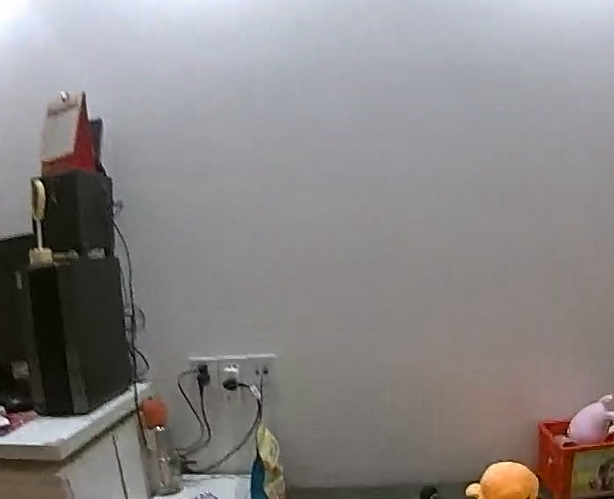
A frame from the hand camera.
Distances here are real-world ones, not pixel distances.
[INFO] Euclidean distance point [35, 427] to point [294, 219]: 0.83 metres
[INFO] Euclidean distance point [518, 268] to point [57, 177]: 1.21 metres
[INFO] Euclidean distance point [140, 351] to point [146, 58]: 0.86 metres
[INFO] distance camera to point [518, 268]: 1.39 metres
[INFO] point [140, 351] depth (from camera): 1.49 metres
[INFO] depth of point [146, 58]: 1.51 metres
